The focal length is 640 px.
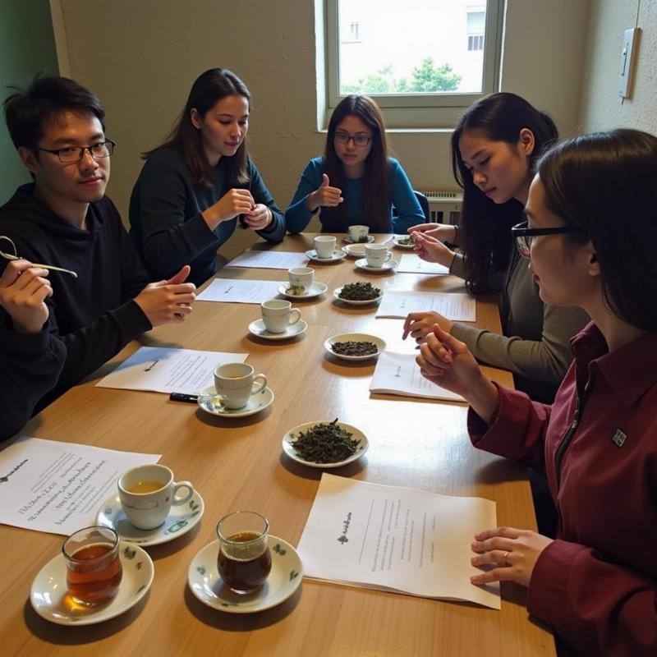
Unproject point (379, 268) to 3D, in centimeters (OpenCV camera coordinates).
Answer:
(17, -20, 215)

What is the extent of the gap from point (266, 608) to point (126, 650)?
16 cm

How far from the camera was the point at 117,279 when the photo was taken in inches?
72.9

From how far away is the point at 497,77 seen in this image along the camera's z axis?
11.0 ft

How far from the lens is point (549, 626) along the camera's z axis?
77 centimetres

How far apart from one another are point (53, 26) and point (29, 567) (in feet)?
11.0

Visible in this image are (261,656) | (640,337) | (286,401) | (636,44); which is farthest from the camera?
(636,44)

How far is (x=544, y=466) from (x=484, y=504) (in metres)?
0.19

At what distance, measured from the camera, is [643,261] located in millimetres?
863

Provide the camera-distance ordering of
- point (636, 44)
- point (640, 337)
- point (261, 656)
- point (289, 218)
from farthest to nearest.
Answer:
point (289, 218) → point (636, 44) → point (640, 337) → point (261, 656)

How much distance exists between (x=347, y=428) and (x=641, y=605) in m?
0.53

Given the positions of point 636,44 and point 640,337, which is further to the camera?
point 636,44

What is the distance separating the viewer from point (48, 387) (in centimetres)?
125

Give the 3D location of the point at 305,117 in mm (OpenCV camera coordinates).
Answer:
(-124, -1115, 3404)

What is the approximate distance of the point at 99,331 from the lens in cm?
146

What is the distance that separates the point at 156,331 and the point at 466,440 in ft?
2.87

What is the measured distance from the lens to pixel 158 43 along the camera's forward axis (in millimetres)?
3398

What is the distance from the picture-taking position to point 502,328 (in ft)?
5.96

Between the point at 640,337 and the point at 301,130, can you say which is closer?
the point at 640,337

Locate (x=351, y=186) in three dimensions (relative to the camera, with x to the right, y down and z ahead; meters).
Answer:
(0.10, -0.64, 2.89)

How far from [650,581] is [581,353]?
35 cm

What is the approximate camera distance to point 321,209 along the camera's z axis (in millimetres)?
2846

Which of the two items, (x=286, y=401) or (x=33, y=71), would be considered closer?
(x=286, y=401)
